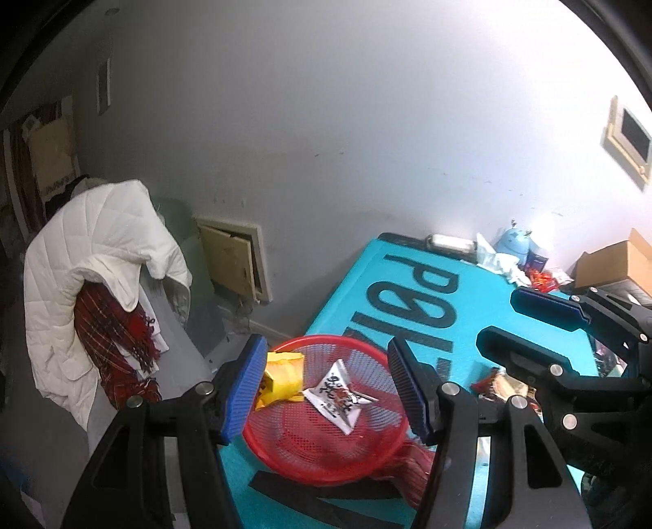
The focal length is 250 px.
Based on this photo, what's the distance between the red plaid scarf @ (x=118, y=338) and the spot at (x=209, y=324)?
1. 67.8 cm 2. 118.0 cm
1
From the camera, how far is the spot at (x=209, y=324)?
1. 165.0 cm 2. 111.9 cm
2
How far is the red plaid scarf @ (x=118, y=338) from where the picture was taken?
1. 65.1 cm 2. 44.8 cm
2
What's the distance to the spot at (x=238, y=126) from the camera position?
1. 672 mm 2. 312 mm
1
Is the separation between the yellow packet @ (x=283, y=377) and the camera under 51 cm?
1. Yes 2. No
1
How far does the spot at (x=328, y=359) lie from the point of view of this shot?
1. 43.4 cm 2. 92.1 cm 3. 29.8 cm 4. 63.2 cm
3
